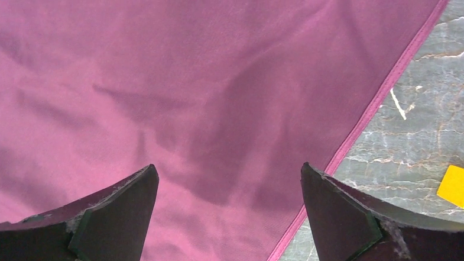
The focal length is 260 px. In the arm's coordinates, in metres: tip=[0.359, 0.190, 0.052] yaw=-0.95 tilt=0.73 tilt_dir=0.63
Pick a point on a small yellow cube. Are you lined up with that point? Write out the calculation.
Small yellow cube: pixel (461, 185)
Where the gripper would land if lowered straight down: (229, 154)
Gap right in the image: about 0.165 m
Gap up in the image: about -0.018 m
Image right, in the arm's axes = (cos(yaw), sin(yaw)) = (cos(-0.95), sin(-0.95)) = (0.582, -0.813)
Image up, in the arm's axes = (-sin(yaw), cos(yaw)) = (0.813, 0.582)
Move = gap right * image right + gap up * image up = 0.165 * (0.582, -0.813) + (-0.018) * (0.813, 0.582) = (0.081, -0.145) m
Target = tip + move = (0.359, 0.190) + (0.081, -0.145) = (0.440, 0.045) m
Distance to move = sqrt(0.081^2 + (-0.145)^2) = 0.166 m
Lined up (within 0.02 m)? 0.166 >= 0.02, so no
